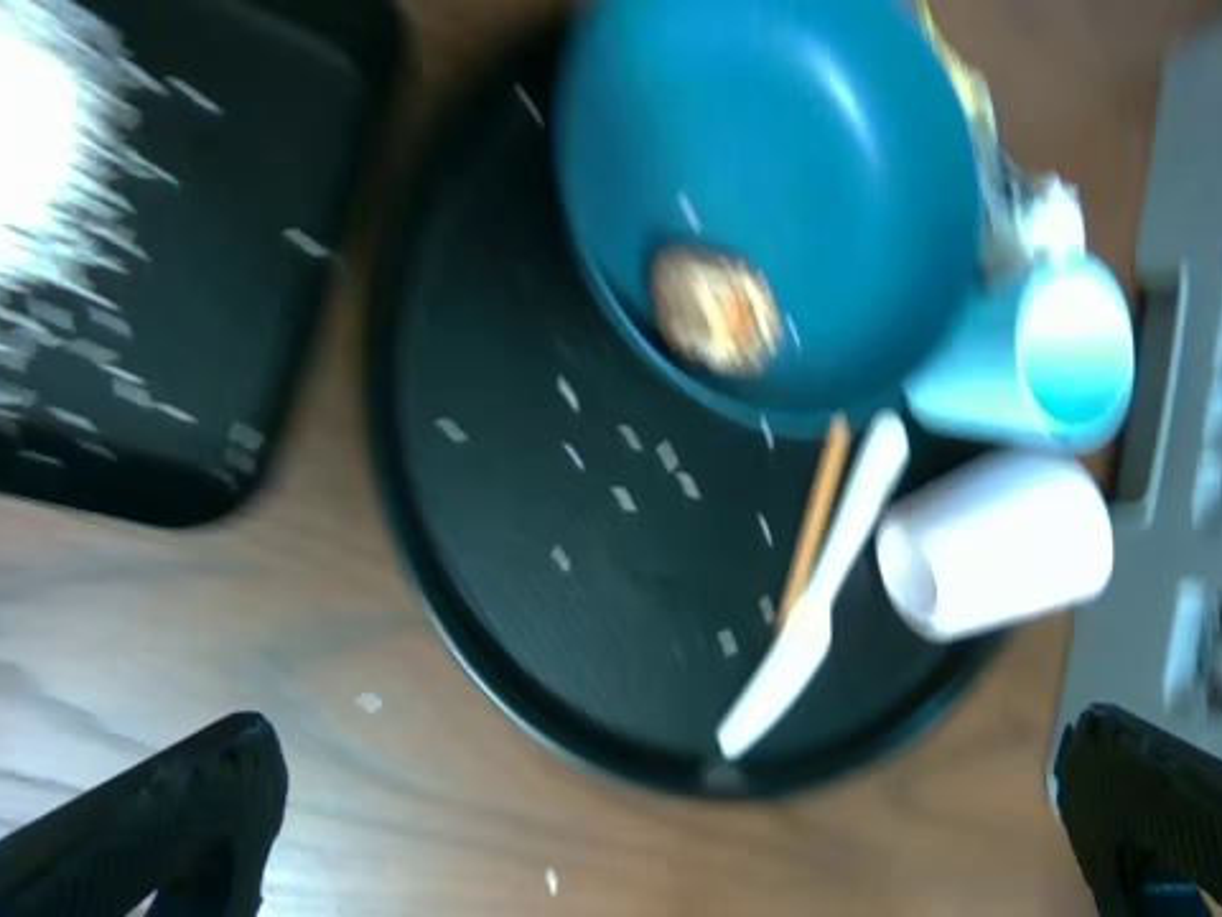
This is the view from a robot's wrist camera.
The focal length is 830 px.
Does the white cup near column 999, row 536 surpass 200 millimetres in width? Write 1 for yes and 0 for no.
0

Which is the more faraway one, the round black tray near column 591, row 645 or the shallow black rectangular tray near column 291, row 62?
the round black tray

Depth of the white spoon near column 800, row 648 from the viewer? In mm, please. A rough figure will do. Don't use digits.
three hundred eighty-two millimetres

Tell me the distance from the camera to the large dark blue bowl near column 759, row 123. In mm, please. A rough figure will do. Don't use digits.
three hundred seventy-one millimetres

